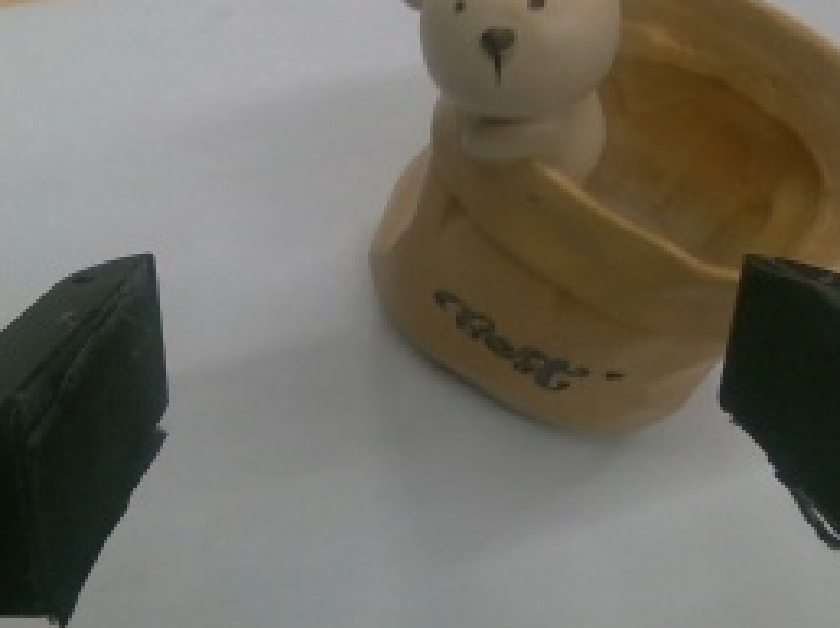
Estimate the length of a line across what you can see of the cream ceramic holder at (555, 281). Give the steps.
Real span ~ 10.1 cm
Edges: (432, 356), (832, 48)
Span in pixels = sqrt((832 - 432)**2 + (356 - 48)**2) = 505 px
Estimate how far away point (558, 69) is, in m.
0.103
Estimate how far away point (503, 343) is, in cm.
14.6
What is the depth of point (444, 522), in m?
0.157
